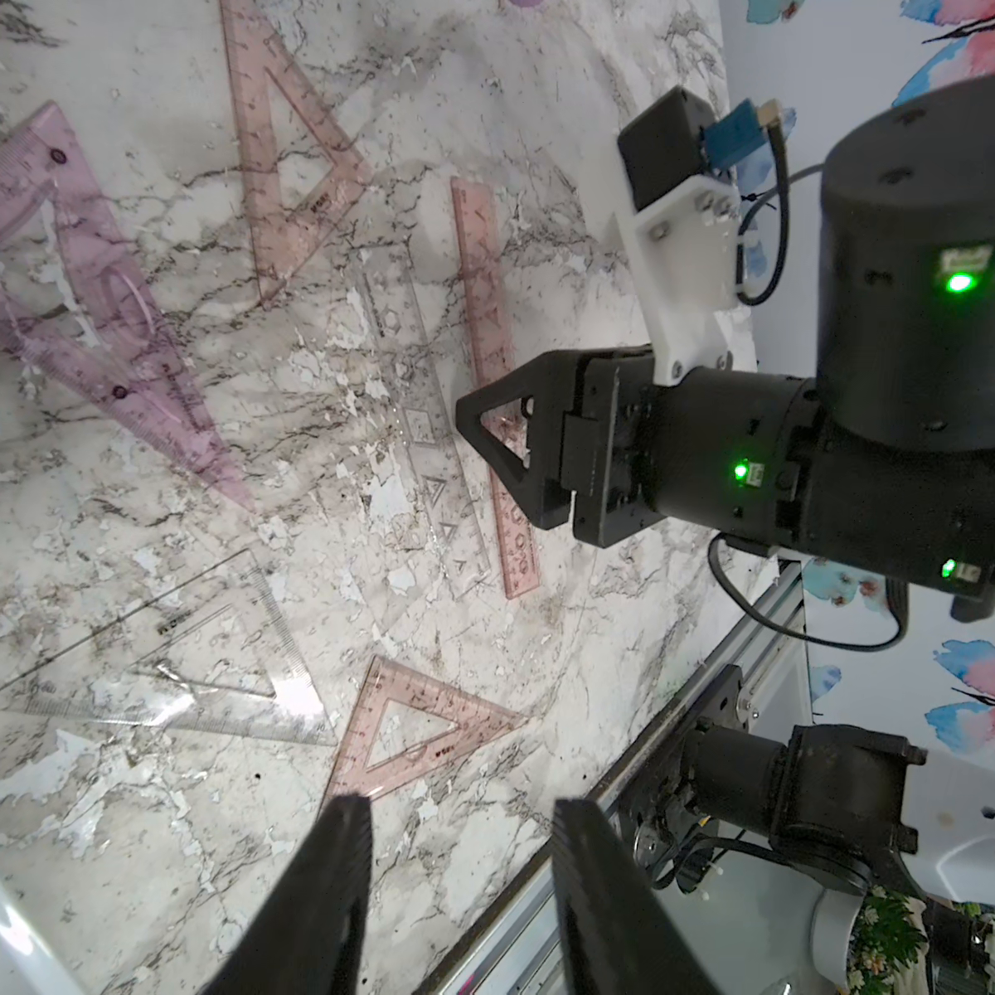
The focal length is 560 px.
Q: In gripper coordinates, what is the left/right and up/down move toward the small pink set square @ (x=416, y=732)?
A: 0.8 inches to the left; 4.9 inches down
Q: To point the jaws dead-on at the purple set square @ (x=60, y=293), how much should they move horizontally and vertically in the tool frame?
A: 4.9 inches to the left; 2.6 inches up
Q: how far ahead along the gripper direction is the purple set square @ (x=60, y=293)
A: 4.7 inches
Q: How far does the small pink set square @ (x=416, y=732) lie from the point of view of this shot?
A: 10.6 inches
